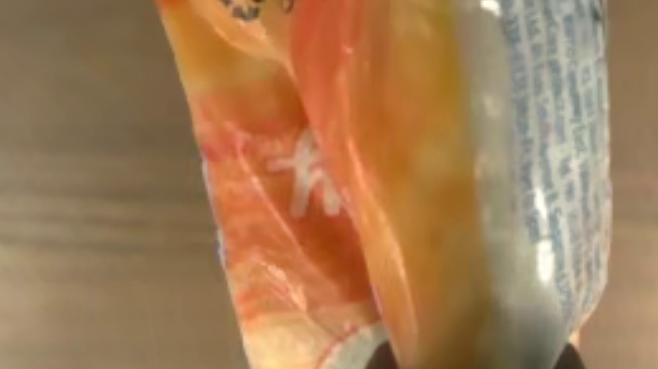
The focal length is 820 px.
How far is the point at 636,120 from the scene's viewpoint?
25.3 centimetres

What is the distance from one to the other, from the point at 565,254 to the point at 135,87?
0.230 m

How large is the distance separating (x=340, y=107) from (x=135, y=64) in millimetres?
221

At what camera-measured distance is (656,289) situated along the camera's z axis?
27.8 cm

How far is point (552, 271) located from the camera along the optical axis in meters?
0.079

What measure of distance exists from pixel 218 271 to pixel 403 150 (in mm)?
248

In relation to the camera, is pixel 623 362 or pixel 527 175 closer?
pixel 527 175

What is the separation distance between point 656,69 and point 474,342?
197mm

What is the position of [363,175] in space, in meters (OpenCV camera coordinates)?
(0.003, -0.001, 0.077)

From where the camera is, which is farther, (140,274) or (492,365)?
(140,274)

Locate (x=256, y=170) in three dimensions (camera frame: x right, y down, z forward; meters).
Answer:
(-0.009, -0.002, 0.113)

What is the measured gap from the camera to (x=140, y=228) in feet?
1.031

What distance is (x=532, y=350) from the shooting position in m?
0.078

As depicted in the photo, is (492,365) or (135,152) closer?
(492,365)

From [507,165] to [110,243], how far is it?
265 millimetres

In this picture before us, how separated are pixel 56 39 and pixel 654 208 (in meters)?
0.208

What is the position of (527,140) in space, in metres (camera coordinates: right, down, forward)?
(0.019, -0.004, 0.075)

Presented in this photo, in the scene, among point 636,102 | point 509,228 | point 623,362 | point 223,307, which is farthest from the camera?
point 223,307

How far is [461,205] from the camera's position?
73mm

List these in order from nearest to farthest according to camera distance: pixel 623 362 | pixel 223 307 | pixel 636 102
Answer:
1. pixel 636 102
2. pixel 623 362
3. pixel 223 307

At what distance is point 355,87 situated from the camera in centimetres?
7.5

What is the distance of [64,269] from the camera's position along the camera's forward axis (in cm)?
33.0

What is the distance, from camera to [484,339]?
0.248 ft
